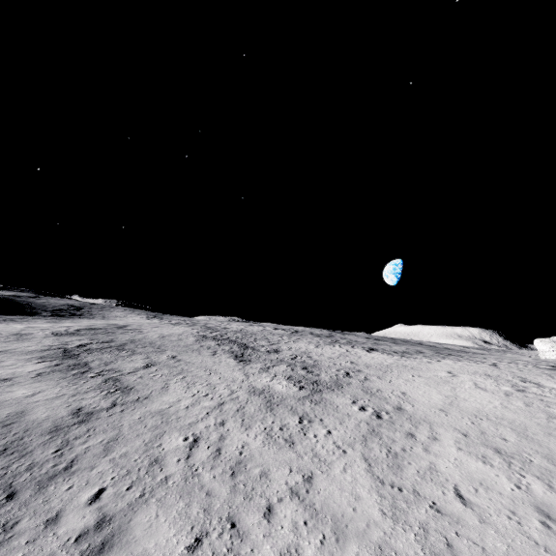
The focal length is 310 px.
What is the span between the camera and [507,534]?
8.10 metres

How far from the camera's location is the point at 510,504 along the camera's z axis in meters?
9.15

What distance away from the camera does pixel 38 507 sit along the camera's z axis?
874cm

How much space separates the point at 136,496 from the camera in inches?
368

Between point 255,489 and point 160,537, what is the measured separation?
2.98m

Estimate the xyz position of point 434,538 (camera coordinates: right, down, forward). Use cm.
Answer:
(399, 669, 799)

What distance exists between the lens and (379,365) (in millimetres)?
28655

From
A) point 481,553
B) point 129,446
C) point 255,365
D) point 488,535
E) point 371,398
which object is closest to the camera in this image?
point 481,553

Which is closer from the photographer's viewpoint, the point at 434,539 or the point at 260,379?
the point at 434,539

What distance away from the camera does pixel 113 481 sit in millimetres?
10026

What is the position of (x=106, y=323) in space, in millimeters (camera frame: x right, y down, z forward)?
(-31996, 8820, 57419)

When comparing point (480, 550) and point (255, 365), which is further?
point (255, 365)

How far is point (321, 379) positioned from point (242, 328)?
44.0 m

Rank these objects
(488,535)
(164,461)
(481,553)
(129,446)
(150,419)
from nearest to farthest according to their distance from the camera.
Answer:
(481,553) < (488,535) < (164,461) < (129,446) < (150,419)

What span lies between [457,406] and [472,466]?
21.2 feet

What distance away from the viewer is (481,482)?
10.2 meters

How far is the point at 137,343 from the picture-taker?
3264 cm

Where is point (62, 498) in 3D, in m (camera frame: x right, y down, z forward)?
(-6.40, 6.59, 9.13)

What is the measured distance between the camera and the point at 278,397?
1813 centimetres

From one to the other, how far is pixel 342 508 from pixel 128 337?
33.1m

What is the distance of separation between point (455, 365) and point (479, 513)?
22601mm

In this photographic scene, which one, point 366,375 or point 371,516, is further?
point 366,375

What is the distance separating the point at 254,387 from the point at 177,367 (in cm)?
734
